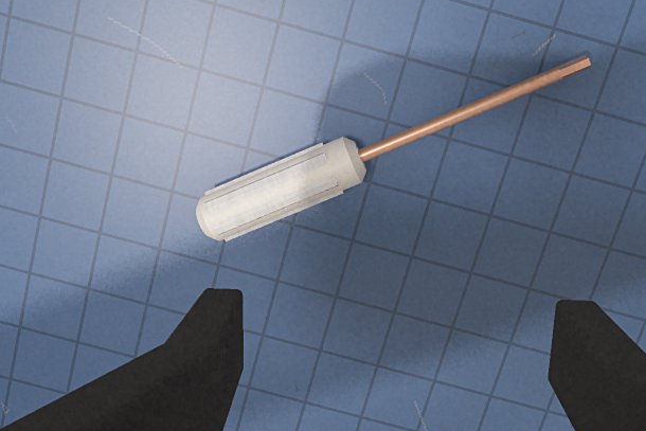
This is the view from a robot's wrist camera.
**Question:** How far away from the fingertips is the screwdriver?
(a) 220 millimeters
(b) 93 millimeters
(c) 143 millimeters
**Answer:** (b)

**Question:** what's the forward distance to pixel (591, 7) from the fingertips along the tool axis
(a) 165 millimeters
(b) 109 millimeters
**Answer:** (b)

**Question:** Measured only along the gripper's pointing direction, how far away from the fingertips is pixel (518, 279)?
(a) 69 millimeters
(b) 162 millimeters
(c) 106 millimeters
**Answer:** (c)

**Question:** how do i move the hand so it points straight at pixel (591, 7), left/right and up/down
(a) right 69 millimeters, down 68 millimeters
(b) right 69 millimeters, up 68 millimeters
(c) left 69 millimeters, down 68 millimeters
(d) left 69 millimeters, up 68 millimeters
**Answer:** (b)

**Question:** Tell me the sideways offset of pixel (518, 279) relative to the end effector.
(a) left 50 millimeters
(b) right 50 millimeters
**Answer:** (b)

